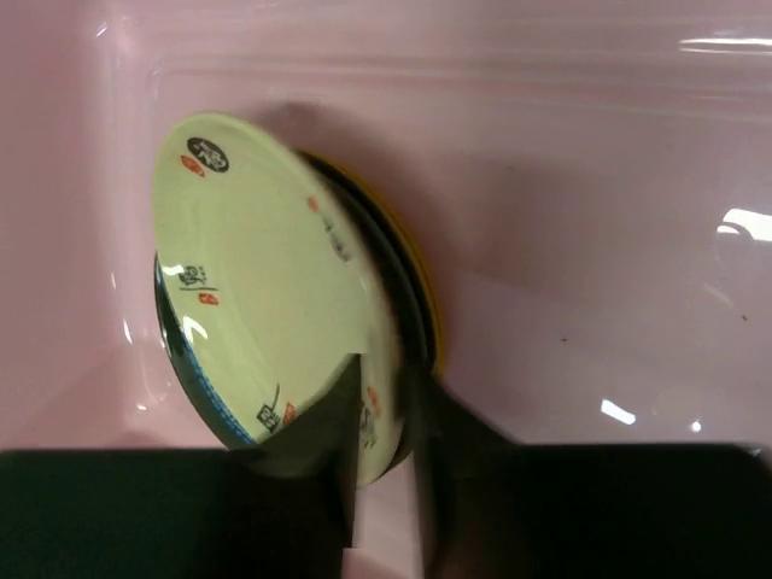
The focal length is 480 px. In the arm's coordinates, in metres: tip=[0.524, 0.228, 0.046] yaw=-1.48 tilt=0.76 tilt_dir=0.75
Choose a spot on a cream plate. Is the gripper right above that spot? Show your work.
Cream plate: at (272, 280)
Going straight down, the gripper lands at: (401, 353)
Offset right in the picture ≈ -0.074 m
Offset up in the picture ≈ 0.012 m
Picture right, in the arm's axes = (cos(yaw), sin(yaw)) = (cos(-1.48), sin(-1.48)) = (0.091, -0.996)
Picture up, in the arm's axes = (-sin(yaw), cos(yaw)) = (0.996, 0.091)
Move = offset right × picture right + offset up × picture up = -0.074 × (0.091, -0.996) + 0.012 × (0.996, 0.091) = (0.005, 0.075) m
New position = tip + move = (0.524, 0.228) + (0.005, 0.075) = (0.529, 0.303) m
Distance to move = √(0.005² + 0.075²) = 0.075 m
Lined up (within 0.02 m)? 0.075 ≥ 0.02, so no
